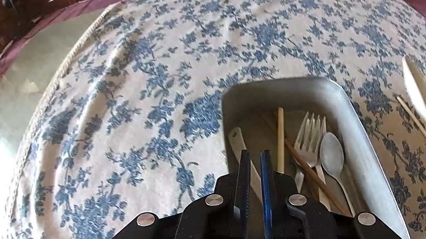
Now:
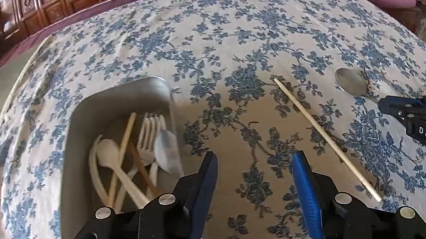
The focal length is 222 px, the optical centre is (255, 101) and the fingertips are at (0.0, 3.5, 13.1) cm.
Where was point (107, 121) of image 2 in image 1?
[242, 113]
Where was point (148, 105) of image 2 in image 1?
[297, 103]
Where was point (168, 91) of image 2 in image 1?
[339, 95]
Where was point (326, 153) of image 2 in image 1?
out of view
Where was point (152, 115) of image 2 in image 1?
[313, 116]
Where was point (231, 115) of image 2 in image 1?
[372, 124]
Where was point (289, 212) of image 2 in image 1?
[421, 211]
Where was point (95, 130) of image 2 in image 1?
[230, 121]
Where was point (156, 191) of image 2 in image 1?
[328, 194]
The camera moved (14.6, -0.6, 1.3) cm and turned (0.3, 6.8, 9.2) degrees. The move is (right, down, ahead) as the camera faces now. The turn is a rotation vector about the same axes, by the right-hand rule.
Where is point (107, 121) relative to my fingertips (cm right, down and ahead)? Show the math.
Same point in image 1: (242, 113)
Lens distortion: too large to triangulate
Depth by eye ≈ 22.5 cm
Right of the camera ≈ -18.0 cm
Down from the camera ≈ 2.4 cm
Offset = (right, down, depth) − fingertips = (-18.0, 2.4, 22.5) − (0.0, 3.5, 13.1) = (-18.0, -1.1, 9.4) cm
If I closed now, would that point be between the fingertips? no
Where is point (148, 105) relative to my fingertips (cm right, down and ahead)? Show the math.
Same point in image 1: (297, 103)
Lens distortion: too large to triangulate
Depth by eye ≈ 23.4 cm
Right of the camera ≈ -12.3 cm
Down from the camera ≈ 0.4 cm
Offset = (right, down, depth) − fingertips = (-12.3, 0.4, 23.4) − (0.0, 3.5, 13.1) = (-12.3, -3.1, 10.3) cm
If I closed now, would that point be between the fingertips? no
